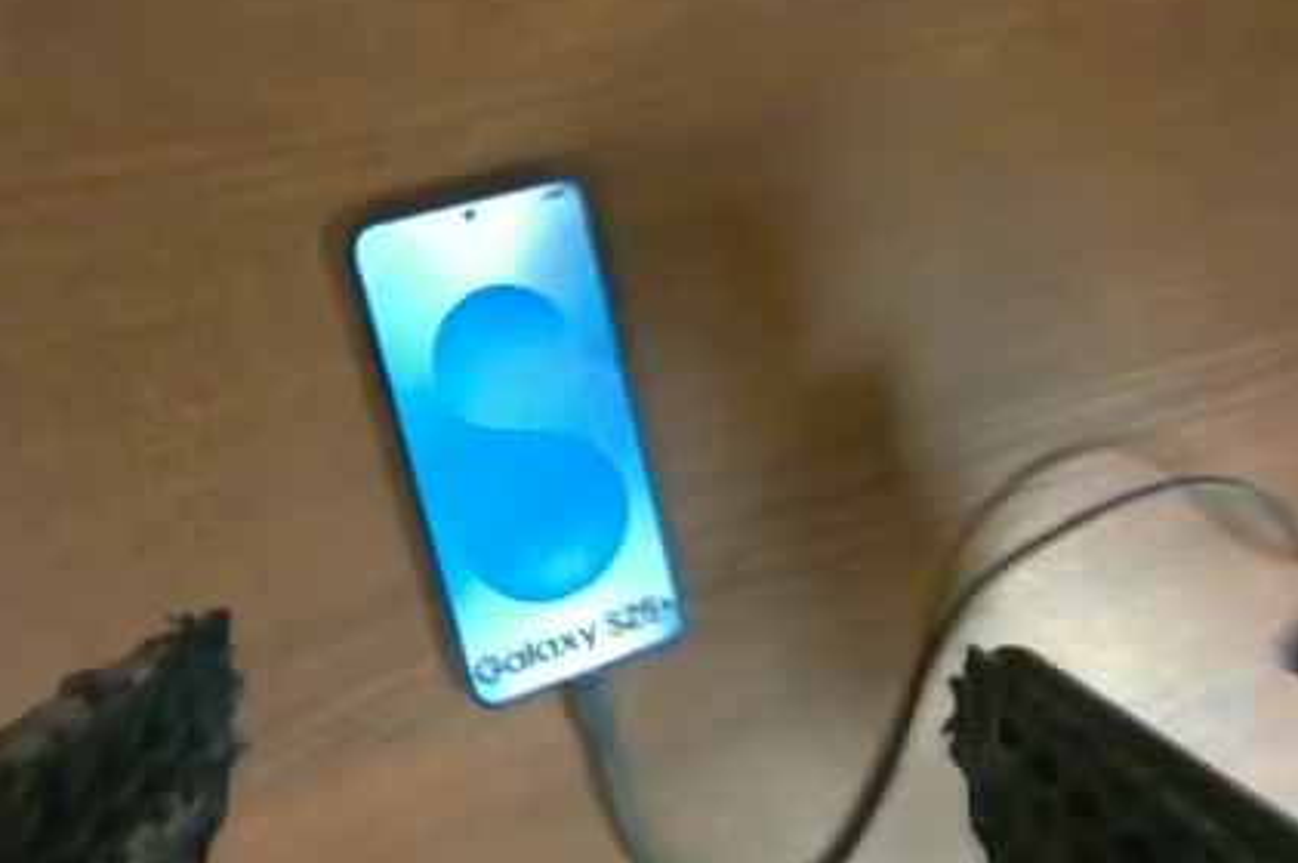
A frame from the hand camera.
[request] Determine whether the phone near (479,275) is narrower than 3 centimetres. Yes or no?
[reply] no
